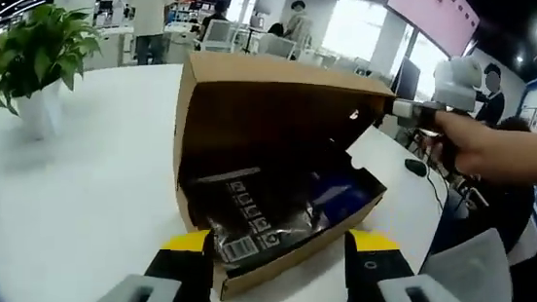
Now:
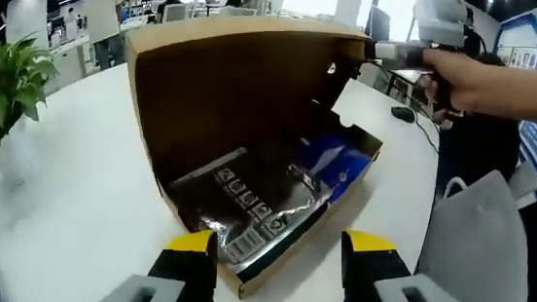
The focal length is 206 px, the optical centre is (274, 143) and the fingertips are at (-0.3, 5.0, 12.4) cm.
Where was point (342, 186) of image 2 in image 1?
[340, 220]
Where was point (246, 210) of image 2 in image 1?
[248, 221]
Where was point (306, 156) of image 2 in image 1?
[314, 188]
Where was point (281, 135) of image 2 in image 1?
[295, 164]
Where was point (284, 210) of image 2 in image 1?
[282, 229]
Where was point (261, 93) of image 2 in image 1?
[284, 121]
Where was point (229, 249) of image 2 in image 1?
[223, 250]
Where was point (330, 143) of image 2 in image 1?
[338, 181]
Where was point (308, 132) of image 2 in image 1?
[320, 168]
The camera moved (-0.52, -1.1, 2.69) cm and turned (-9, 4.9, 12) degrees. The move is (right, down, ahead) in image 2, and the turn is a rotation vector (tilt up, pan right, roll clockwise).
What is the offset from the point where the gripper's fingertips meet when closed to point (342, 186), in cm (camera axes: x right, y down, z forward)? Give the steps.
Same point in image 1: (340, 220)
Lens distortion: too large to triangulate
Depth by eye ≈ 26.1 cm
Right of the camera ≈ 9.1 cm
Down from the camera ≈ 5.7 cm
Offset = (right, down, depth) − fingertips = (9.1, 5.7, 26.1) − (-0.3, 5.0, 12.4) = (9.4, 0.7, 13.7) cm
Between the fingers? no
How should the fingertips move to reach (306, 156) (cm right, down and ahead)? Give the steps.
Same point in image 1: (314, 188)
Lens distortion: small
Corrected for the turn = (314, 188) rotated by (9, -4.9, -12) degrees = (300, 148)
Disparity in y = 148 − 156 = -8 px, too small to triangulate
Depth by eye ≈ 29.9 cm
Right of the camera = (x − centre x) × depth ÷ focal length = (306 − 274) × 29.9 ÷ 206 = 4.6 cm
Down from the camera = (y − centre y) × depth ÷ focal length = (156 − 143) × 29.9 ÷ 206 = 1.9 cm
Offset = (right, down, depth) − fingertips = (4.6, 1.9, 29.9) − (-0.3, 5.0, 12.4) = (4.9, -3.1, 17.5) cm
Between the fingers? no
